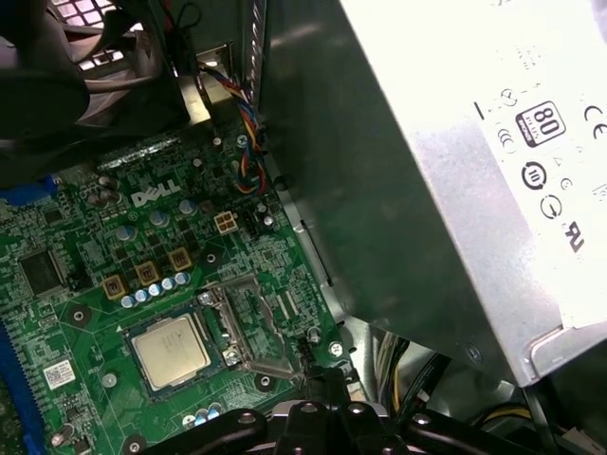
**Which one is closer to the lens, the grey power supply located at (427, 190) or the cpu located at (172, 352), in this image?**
grey power supply

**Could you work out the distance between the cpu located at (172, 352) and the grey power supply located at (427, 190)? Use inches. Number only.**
6.5

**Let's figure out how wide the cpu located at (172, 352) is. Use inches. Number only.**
1.3

